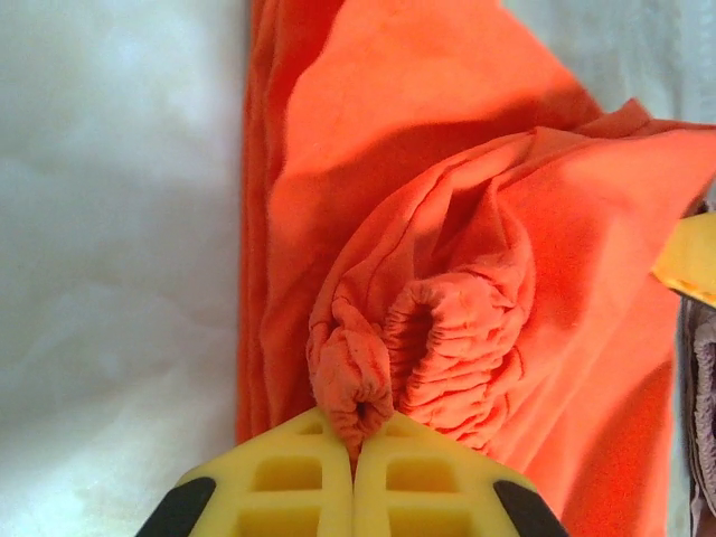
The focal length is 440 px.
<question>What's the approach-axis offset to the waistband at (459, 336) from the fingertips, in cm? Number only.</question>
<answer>1.5</answer>
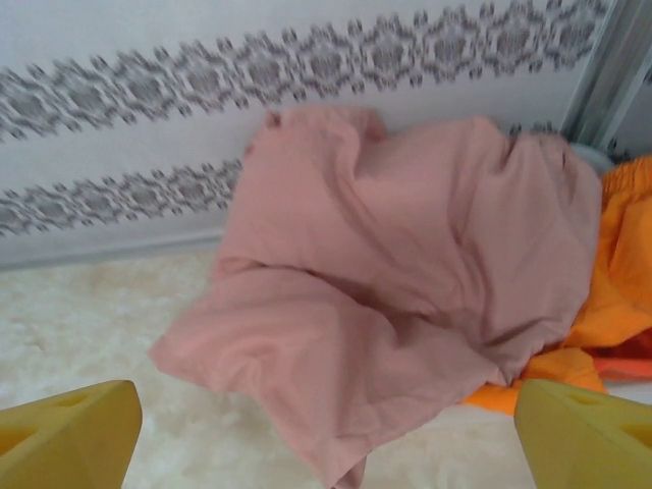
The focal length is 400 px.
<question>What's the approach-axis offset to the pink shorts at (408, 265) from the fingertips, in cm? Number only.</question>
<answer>21.4</answer>
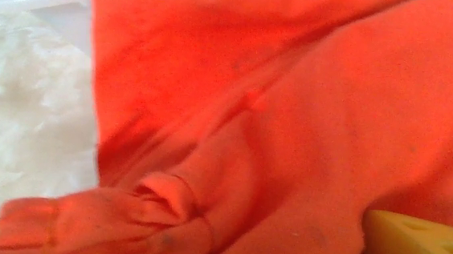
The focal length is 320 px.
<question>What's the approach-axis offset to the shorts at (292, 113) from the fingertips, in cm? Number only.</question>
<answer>1.7</answer>
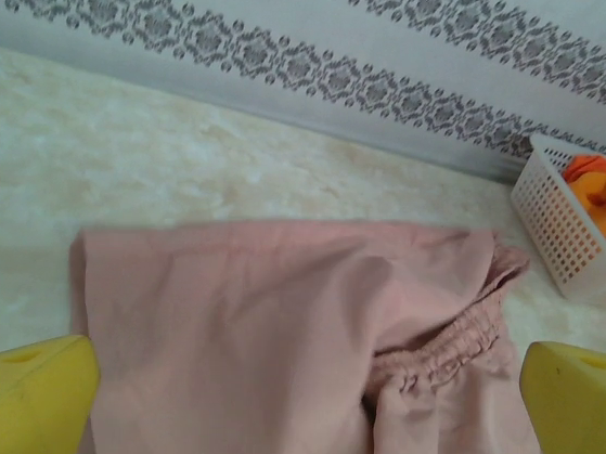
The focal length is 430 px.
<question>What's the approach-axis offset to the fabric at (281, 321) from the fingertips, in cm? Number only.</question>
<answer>19.5</answer>
